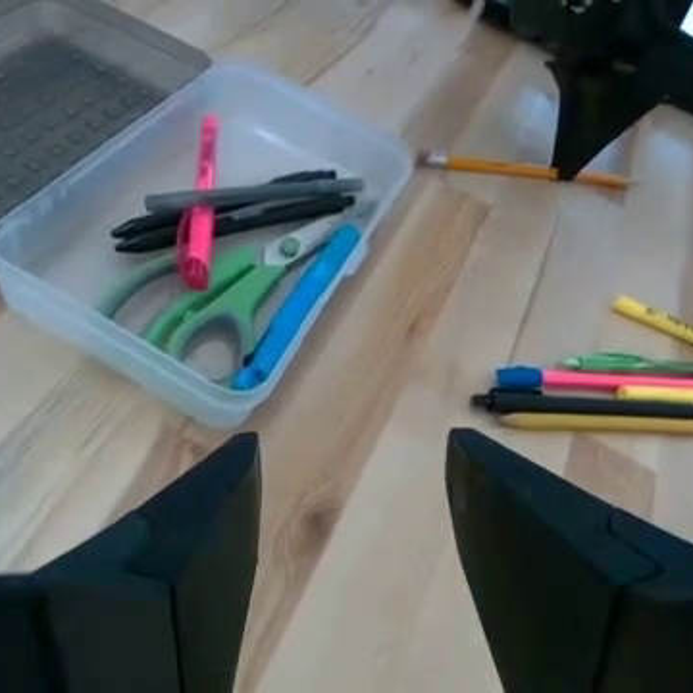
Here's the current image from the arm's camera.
Q: If this photo were flipped vertically, which side would the green-handled scissors located at x=201, y=308 be on, right or left?
A: left
Q: For 'the gripper does not have the pink pen located at x=203, y=179 on its ___ side' to be accurate in the camera view, which word goes in the blank, right or left?
A: right
Q: Rotating the picture 90 degrees counterclockwise, which would sit farther left, the pink pen located at x=203, y=179 or the green-handled scissors located at x=201, y=308?
A: the pink pen
Q: If horizontal pixel positions are counted from the image's right edge, is the green-handled scissors located at x=201, y=308's value smaller or larger than the gripper's?
A: larger
